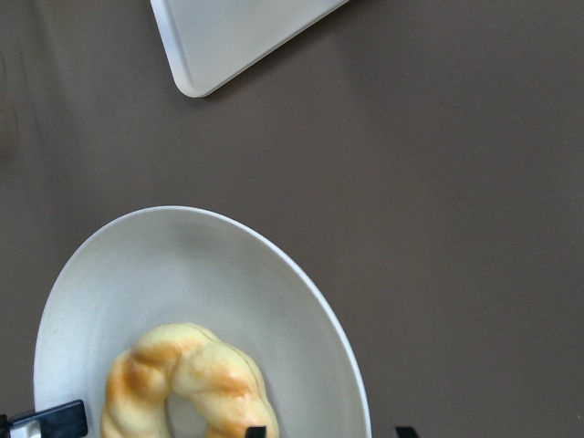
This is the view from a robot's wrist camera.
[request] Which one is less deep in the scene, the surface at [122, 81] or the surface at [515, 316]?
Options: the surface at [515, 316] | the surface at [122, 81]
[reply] the surface at [515, 316]
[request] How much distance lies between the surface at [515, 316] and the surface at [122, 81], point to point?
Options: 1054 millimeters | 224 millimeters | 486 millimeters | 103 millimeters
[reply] 486 millimeters
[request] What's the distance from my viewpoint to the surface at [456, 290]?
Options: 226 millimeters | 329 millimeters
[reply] 329 millimeters
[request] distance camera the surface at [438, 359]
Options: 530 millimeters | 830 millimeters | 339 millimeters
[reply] 339 millimeters
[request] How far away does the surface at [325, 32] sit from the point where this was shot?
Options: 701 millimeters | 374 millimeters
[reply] 374 millimeters
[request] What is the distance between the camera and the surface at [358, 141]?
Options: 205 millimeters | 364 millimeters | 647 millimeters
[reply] 364 millimeters
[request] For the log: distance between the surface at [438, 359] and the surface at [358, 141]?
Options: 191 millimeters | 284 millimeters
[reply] 191 millimeters
